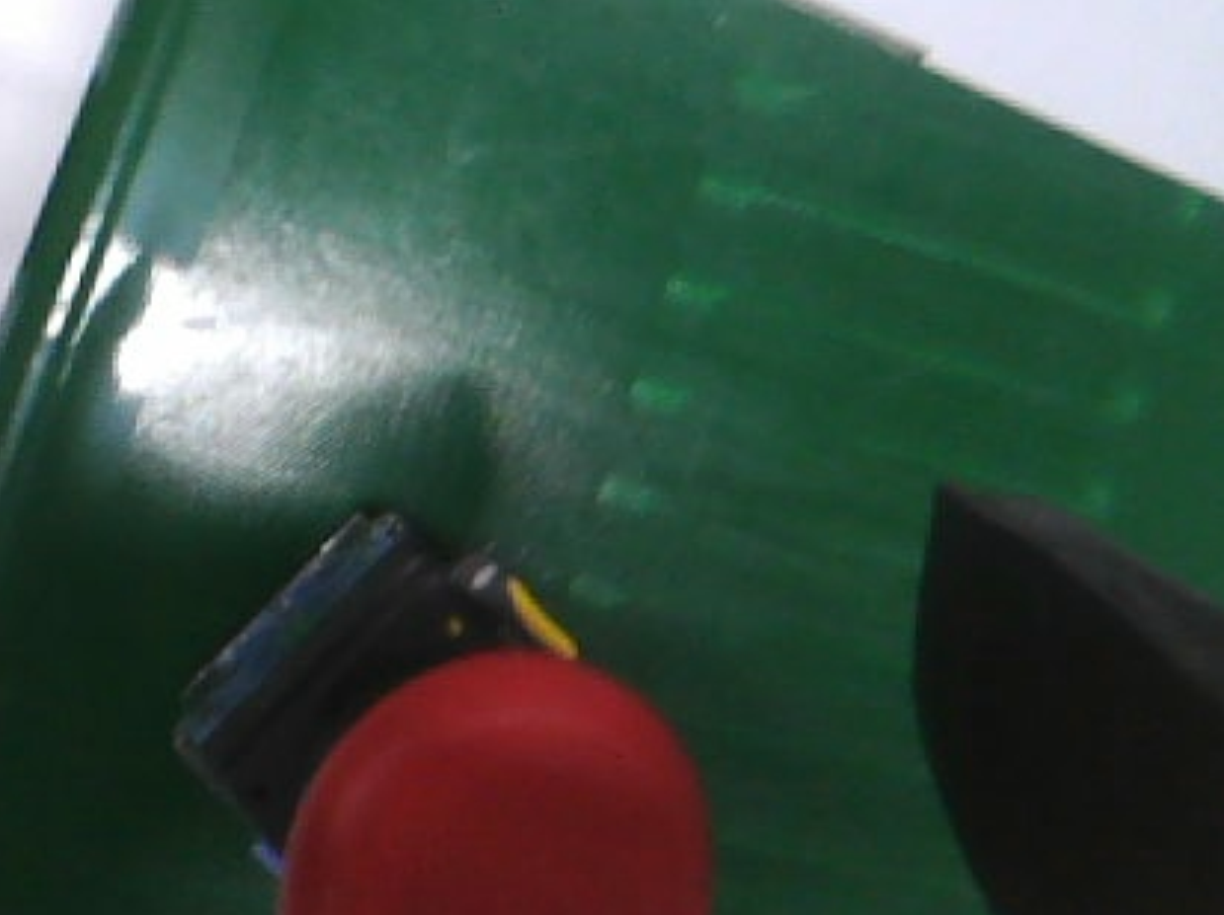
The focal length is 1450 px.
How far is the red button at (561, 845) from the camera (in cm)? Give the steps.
Physical size ≈ 3.5 cm
Edges: (291, 845), (709, 845)
Size in the image = 709 − 291 = 418 px
Distance from the camera = focal length × physical size / size in the image = 1450 × 3.5 / 418 = 12.1 cm
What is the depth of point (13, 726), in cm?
18.3
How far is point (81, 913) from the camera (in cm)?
18.4
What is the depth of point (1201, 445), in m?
0.231
